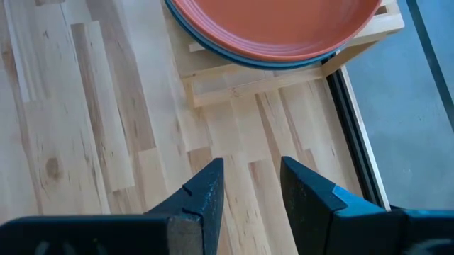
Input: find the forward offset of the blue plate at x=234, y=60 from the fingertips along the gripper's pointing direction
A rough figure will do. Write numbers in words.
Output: Ten centimetres.
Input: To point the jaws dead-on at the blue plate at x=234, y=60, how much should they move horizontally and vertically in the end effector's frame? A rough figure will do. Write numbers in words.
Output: Left by one centimetre, up by four centimetres.
